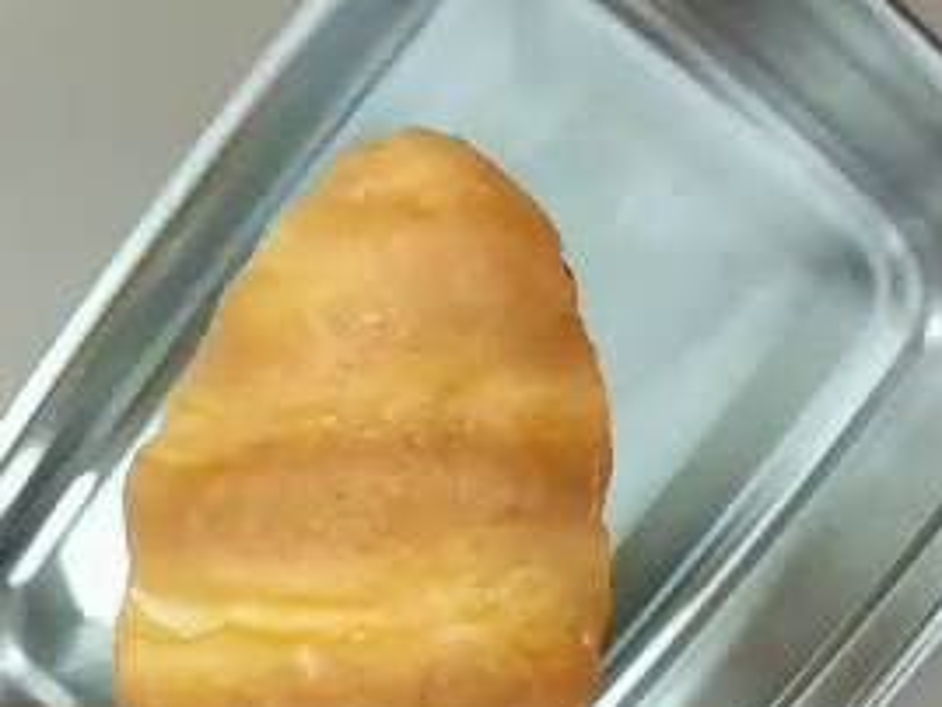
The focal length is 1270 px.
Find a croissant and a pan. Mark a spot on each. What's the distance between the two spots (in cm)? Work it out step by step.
Croissant: at (369, 565), depth ≈ 10.3 cm
Pan: at (793, 355), depth ≈ 21.5 cm
Gap across the image ≈ 8.2 cm
Depth gap = 21.5 − 10.3 = 11.2 cm
Total distance = √(gap across the image² + depth gap²) = √(8.2² + 11.2²) = 13.9 cm
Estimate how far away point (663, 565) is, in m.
0.224
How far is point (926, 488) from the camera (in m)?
0.187
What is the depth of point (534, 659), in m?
0.104
